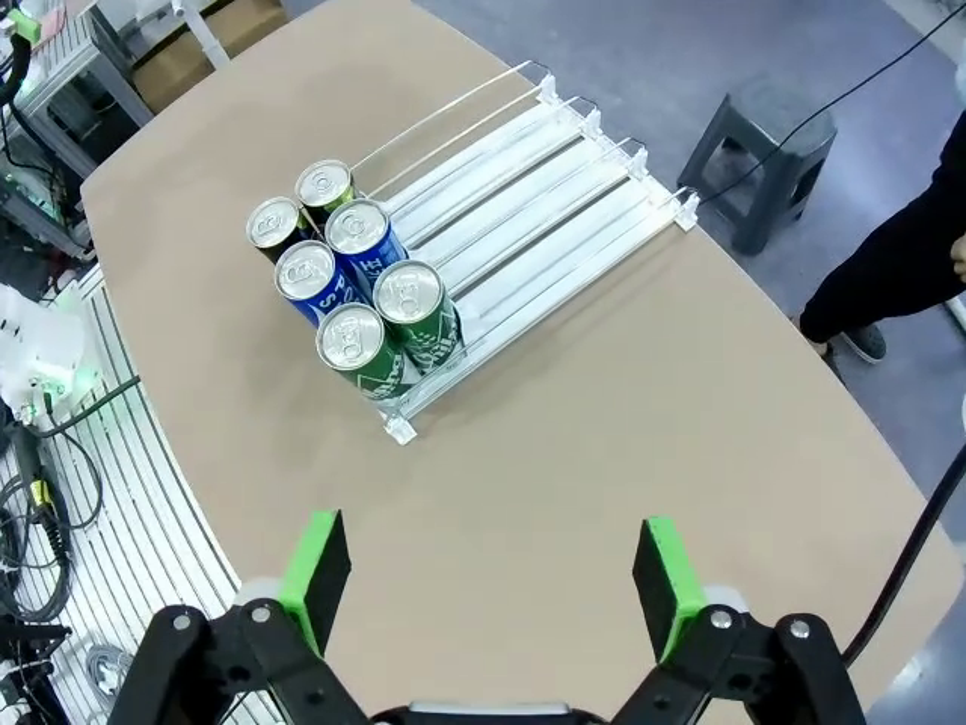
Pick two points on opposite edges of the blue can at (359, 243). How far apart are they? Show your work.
Actual span ≈ 4.8 cm
Edge pixels: (341, 259), (388, 219)
Span in pixels = √((388 − 341)² + (259 − 219)²) = 62 px
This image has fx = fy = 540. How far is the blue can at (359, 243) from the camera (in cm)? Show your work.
Depth = focal length × actual span ÷ span in pixels = 540 × 4.8 ÷ 62 = 41.8 cm
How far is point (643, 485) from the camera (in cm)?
46.4
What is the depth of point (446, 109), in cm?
60.7
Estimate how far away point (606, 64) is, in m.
1.710
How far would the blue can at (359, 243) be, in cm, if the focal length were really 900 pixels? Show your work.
Depth = focal length × actual span ÷ span in pixels = 900 × 4.8 ÷ 62 = 69.7 cm
